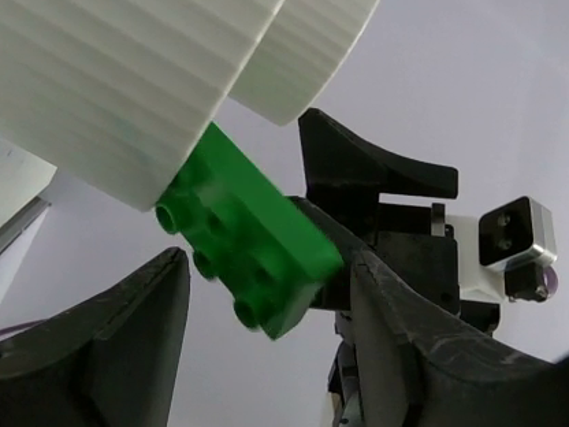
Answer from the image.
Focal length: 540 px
How far off is the green lego at pixel (250,237) from the hand's fingertips?
2.9cm

